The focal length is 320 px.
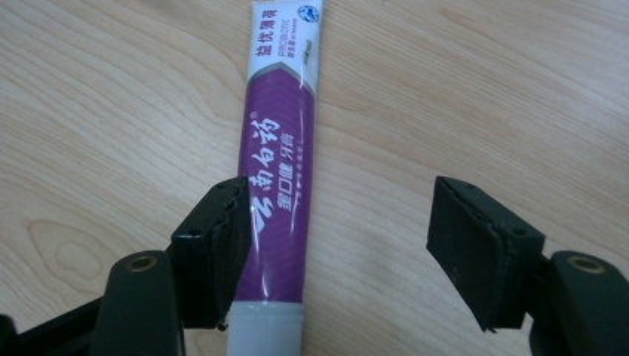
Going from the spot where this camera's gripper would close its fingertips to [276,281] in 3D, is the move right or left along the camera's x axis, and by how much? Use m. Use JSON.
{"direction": "left", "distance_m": 0.024}

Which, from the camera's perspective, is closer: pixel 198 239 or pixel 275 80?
pixel 198 239

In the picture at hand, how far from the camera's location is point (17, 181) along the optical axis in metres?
0.16

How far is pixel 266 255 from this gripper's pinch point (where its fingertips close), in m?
0.04

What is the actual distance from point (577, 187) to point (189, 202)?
0.640 ft

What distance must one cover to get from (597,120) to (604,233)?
6.3cm

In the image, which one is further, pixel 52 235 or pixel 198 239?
pixel 52 235

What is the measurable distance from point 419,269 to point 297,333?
0.06 metres

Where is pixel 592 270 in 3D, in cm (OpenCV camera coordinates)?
(5.3, 1.8, 6.1)

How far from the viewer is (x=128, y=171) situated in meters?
0.17

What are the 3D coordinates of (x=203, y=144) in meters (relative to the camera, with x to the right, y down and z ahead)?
(-0.058, -0.017, 0.170)

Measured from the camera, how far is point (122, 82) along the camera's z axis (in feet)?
0.60

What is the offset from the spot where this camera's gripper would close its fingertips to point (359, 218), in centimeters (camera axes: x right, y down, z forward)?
(1.3, 1.3, 4.4)

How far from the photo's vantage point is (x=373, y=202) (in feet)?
0.52

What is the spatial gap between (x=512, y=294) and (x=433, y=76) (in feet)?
0.48

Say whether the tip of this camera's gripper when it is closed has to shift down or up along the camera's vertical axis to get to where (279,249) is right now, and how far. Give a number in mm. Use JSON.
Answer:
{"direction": "down", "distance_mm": 23}

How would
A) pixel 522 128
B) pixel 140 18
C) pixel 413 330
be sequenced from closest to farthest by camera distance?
1. pixel 413 330
2. pixel 522 128
3. pixel 140 18

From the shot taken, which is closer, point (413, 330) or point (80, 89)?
point (413, 330)

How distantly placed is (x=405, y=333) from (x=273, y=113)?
0.375 feet

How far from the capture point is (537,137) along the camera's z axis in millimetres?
171

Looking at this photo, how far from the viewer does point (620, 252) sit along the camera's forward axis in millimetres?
150

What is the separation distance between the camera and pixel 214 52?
191 millimetres

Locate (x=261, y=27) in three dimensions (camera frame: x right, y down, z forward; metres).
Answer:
(-0.029, -0.083, 0.177)

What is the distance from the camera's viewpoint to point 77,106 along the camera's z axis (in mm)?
179

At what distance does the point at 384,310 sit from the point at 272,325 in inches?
1.97

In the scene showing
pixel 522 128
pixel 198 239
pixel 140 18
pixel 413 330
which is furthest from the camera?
pixel 140 18

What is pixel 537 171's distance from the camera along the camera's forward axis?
0.539 ft
